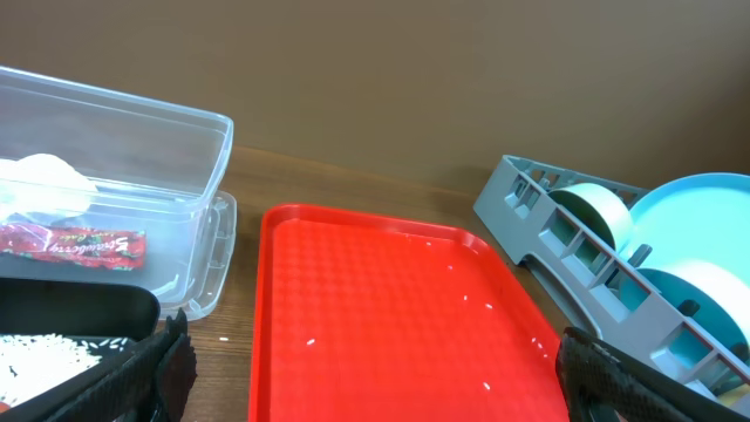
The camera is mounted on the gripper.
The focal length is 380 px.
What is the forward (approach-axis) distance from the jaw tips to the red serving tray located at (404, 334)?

Looks like 19.1 centimeters.

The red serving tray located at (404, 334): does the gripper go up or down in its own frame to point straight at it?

Move the gripper down.

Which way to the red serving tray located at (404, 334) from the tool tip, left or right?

right

